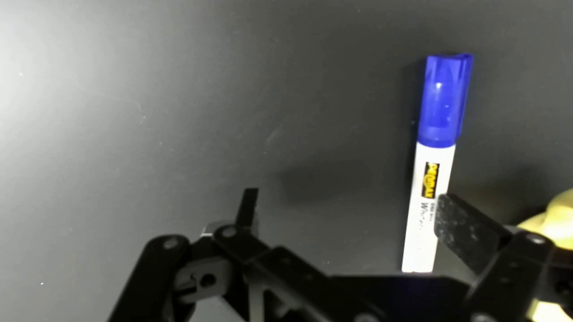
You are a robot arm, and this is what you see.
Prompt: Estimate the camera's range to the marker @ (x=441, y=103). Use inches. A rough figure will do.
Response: around 5 inches

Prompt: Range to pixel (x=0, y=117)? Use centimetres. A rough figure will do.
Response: around 16 centimetres

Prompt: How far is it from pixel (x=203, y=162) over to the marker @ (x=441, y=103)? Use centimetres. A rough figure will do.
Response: around 11 centimetres

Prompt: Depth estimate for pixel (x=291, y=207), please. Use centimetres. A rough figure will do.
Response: around 18 centimetres

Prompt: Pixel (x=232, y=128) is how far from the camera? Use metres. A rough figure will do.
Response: around 0.16 metres

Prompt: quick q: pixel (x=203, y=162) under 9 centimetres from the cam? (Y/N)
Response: N

